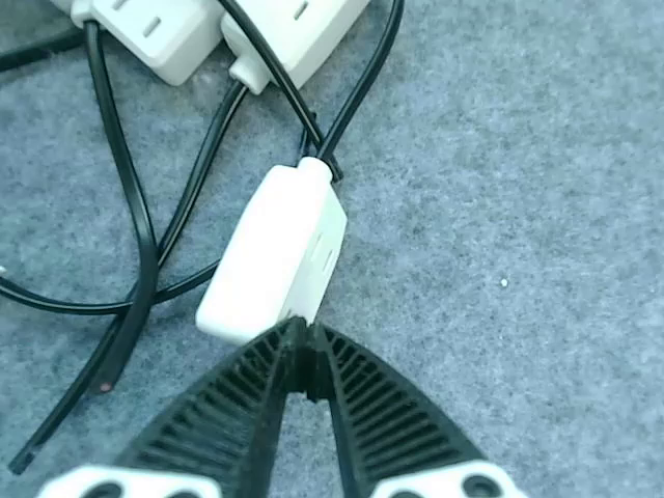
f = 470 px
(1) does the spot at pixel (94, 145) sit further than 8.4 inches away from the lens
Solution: No.
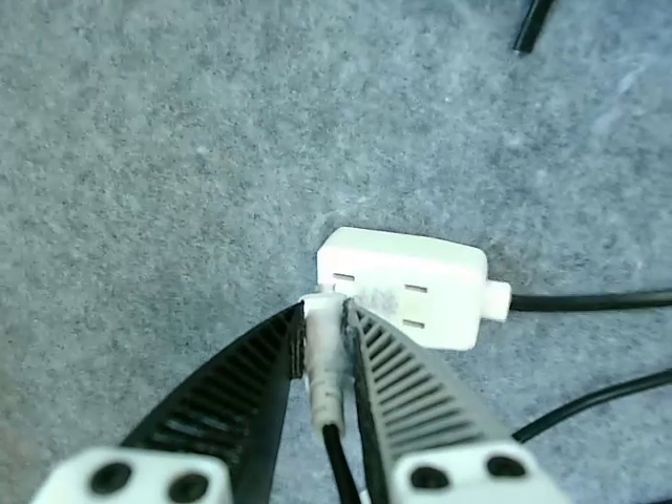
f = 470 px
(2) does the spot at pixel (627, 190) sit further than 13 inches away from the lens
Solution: No.
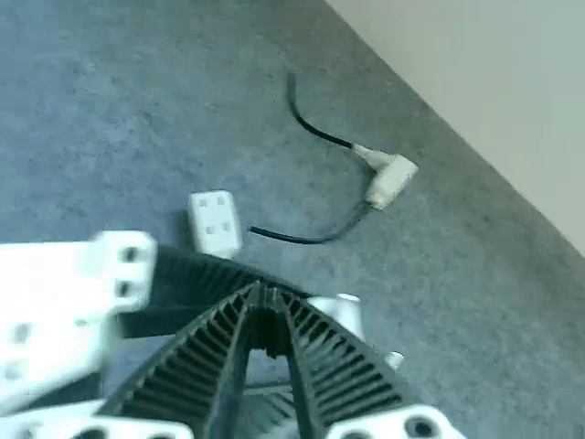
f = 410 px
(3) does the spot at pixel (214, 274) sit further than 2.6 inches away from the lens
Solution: Yes.
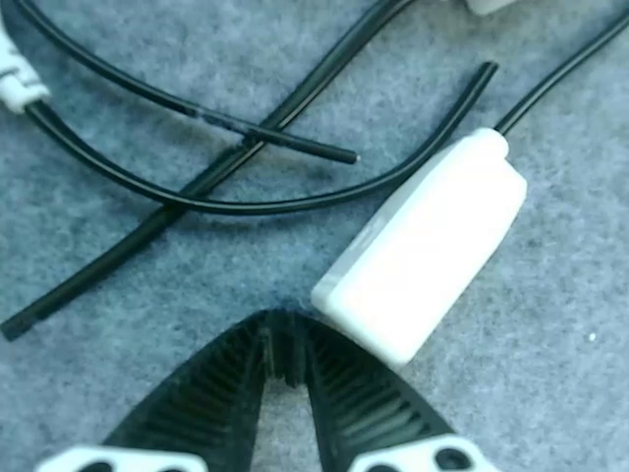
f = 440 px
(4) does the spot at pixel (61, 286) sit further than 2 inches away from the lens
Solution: Yes.
